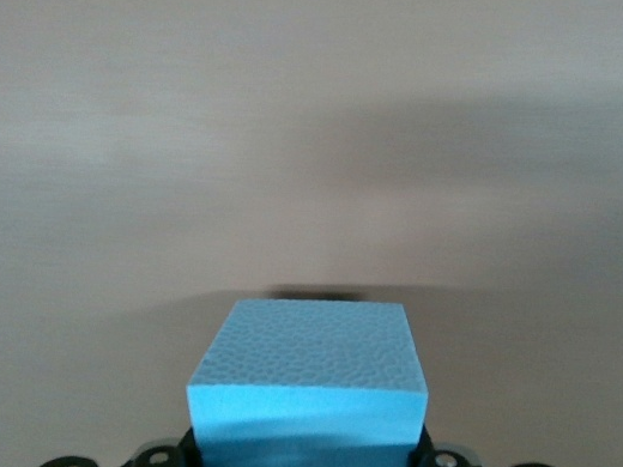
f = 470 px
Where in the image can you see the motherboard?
The camera can't see the motherboard from here.
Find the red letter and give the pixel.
I can't spot any red letter.
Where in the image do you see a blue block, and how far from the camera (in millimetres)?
(306, 381), 117 millimetres
